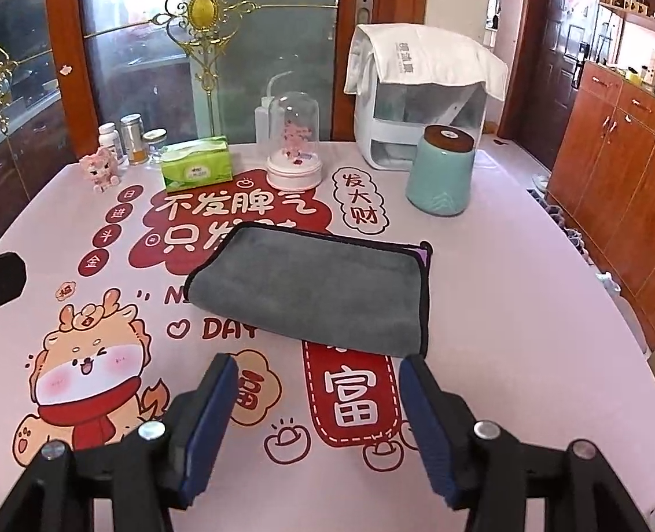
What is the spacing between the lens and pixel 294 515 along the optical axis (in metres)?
0.256

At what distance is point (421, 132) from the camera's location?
2.066ft

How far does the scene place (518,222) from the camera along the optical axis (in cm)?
60.4

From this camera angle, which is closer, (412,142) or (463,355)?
(463,355)

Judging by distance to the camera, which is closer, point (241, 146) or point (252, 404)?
point (252, 404)

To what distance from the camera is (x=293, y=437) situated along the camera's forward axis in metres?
0.313

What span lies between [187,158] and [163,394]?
16.95 inches

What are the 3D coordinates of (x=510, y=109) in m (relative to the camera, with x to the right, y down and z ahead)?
(1.746, -1.484, 2.800)

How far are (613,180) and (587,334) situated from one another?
1.705m

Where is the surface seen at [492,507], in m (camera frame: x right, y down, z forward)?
(0.033, 0.048, 0.053)

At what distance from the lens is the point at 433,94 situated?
0.607 m

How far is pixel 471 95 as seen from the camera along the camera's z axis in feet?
1.945

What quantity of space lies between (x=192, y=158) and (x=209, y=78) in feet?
0.859

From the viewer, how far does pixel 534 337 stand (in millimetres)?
410

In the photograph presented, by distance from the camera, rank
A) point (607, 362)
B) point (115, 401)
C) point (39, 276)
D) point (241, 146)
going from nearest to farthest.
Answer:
1. point (115, 401)
2. point (607, 362)
3. point (39, 276)
4. point (241, 146)

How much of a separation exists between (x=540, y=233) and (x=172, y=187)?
0.701m

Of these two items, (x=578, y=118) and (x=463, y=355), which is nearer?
(x=463, y=355)

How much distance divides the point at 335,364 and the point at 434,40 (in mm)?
583

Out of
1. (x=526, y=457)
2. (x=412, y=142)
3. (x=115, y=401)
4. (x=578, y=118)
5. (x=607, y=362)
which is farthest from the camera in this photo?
(x=578, y=118)

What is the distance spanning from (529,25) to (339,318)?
10.888 feet

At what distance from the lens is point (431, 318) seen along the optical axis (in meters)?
0.429

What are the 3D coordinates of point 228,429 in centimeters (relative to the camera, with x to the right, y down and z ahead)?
(-9.7, 16.2, 31.3)

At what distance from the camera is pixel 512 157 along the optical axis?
8.869ft
